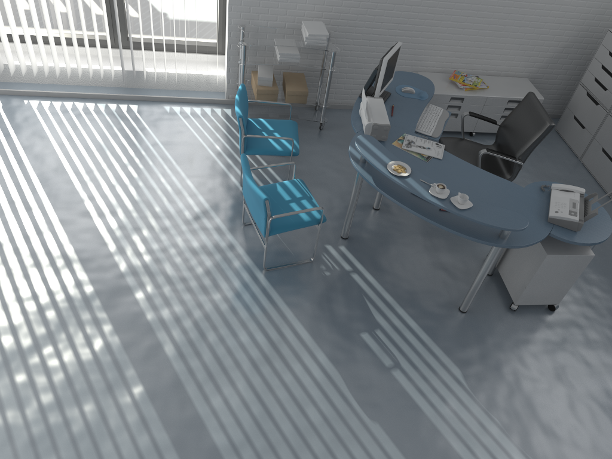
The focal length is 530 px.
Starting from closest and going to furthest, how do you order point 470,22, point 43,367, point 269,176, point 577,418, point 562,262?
1. point 43,367
2. point 577,418
3. point 562,262
4. point 269,176
5. point 470,22

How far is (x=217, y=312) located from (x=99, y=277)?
0.86 meters

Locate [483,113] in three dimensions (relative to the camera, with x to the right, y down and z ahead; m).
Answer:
(1.80, -1.18, 5.36)

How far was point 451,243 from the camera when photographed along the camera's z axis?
4.33 metres

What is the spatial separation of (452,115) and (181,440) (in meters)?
3.98

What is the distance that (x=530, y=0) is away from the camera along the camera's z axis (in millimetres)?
5066

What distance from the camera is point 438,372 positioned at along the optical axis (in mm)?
3439

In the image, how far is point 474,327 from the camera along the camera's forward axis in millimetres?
3741

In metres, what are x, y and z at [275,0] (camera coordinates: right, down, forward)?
(-0.27, -2.06, 4.76)

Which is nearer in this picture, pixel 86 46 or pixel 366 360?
pixel 366 360

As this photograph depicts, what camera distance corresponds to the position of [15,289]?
3.47 m

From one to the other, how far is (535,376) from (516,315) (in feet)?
1.64

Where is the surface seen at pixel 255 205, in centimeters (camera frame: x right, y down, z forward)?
(-34, -16, 360)

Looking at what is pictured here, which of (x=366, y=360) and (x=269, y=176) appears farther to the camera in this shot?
(x=269, y=176)

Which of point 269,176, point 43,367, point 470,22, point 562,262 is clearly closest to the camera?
point 43,367

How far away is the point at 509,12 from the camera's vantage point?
5128 mm

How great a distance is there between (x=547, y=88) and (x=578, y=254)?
9.77 feet

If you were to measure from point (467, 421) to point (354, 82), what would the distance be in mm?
3515

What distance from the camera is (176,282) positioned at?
3.68 meters

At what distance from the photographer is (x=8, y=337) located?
10.6ft

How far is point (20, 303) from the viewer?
3404 mm

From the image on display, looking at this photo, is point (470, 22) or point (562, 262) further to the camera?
point (470, 22)

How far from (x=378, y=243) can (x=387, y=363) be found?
1.09m
